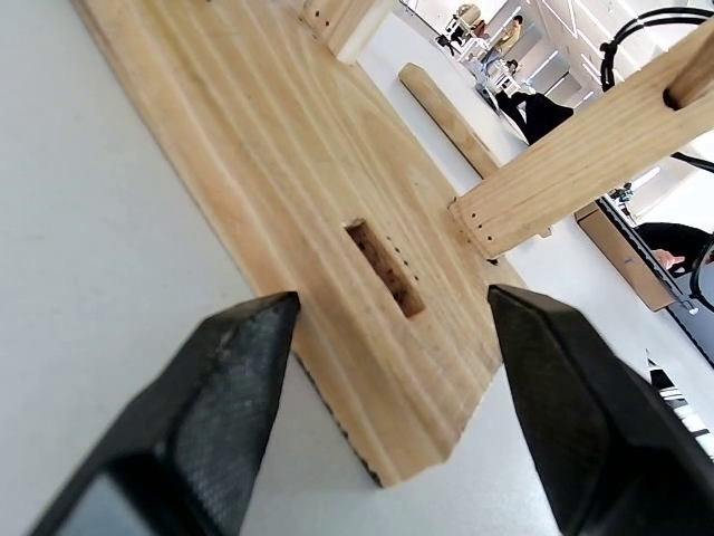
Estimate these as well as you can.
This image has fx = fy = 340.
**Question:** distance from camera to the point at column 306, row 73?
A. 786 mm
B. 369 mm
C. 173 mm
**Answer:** C

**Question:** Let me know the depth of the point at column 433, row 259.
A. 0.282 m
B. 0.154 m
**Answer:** B

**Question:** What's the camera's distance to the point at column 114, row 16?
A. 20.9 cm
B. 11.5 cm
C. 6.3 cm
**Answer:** B

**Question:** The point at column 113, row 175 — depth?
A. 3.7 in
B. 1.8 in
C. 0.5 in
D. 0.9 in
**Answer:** A

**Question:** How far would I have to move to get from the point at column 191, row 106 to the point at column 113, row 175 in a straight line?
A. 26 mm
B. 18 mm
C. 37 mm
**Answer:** C

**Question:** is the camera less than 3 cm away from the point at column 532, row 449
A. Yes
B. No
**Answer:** B

